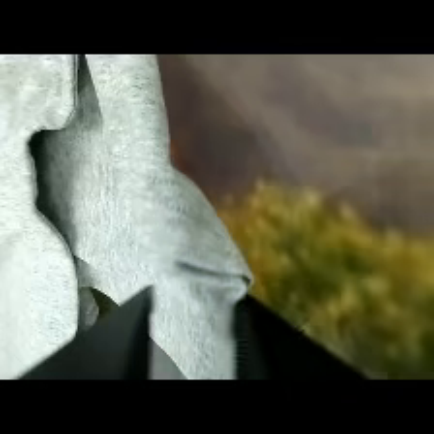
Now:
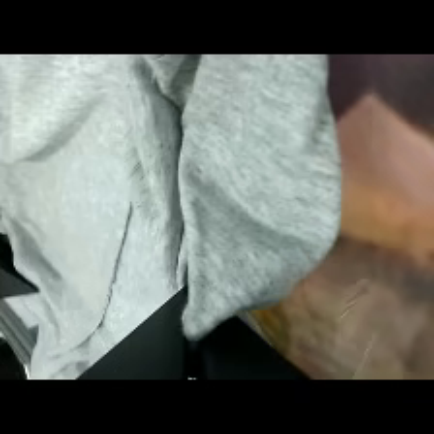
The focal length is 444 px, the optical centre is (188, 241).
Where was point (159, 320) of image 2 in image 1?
on the gripper
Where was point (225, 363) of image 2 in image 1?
on the gripper
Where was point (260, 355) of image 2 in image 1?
on the gripper
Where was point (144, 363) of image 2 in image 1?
on the gripper
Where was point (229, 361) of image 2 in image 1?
on the gripper
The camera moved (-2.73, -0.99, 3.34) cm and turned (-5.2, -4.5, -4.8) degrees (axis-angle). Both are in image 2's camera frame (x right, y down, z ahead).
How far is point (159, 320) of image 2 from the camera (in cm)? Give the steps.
Match in image 1: it moves with the camera, so can't triangulate
Depth: about 13.4 cm
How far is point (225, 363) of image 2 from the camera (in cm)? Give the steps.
Match in image 1: it moves with the camera, so can't triangulate
Depth: about 11.0 cm
